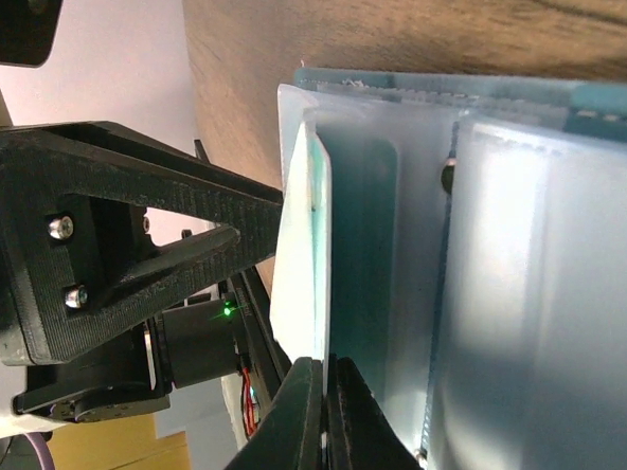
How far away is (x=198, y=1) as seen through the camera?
317 mm

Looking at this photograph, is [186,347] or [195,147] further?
[195,147]

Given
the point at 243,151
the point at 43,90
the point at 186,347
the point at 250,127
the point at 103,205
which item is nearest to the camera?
the point at 103,205

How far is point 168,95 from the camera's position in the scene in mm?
517

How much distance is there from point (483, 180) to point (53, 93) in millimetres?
546

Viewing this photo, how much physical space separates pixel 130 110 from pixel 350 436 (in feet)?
1.77

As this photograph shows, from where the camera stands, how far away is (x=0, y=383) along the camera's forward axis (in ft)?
0.88

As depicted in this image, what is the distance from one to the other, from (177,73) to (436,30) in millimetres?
498

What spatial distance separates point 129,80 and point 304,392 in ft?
1.70

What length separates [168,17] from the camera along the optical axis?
1.537 feet

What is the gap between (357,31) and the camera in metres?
0.10

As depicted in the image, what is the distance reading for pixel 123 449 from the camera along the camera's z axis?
3.29 meters

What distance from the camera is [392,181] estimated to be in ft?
0.27

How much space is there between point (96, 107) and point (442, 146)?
0.53 meters

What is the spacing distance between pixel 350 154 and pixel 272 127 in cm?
10.5

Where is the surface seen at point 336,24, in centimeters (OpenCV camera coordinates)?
(0.6, -5.7, 11.1)

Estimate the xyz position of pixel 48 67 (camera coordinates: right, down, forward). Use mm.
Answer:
(-295, -187, 456)

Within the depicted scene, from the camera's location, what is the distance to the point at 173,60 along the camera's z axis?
497mm

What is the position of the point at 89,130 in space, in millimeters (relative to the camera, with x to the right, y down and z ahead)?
(-77, -36, 142)

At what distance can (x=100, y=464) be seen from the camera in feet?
10.47

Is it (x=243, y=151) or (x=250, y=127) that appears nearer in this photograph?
(x=250, y=127)

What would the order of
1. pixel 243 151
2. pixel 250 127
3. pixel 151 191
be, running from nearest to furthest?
pixel 151 191 < pixel 250 127 < pixel 243 151

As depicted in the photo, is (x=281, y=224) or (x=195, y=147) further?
(x=195, y=147)
